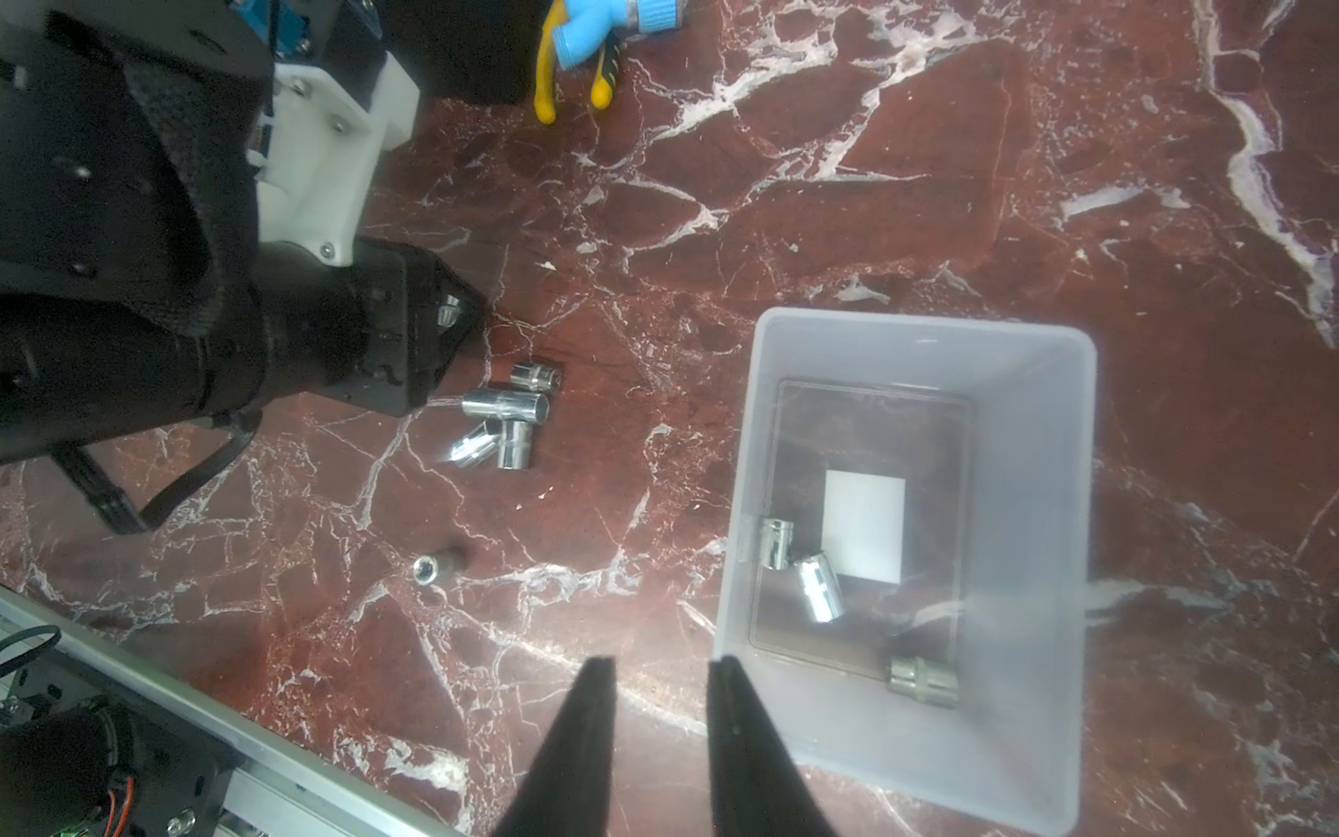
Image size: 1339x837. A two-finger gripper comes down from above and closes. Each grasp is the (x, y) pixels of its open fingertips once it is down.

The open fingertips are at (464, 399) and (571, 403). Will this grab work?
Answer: Yes

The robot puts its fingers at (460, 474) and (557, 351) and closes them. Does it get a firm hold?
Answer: Yes

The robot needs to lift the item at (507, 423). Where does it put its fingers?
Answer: [[490, 488], [532, 349]]

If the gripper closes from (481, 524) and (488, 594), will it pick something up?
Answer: No

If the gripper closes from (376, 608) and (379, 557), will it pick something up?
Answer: No

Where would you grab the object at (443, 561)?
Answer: [[443, 532], [448, 601]]

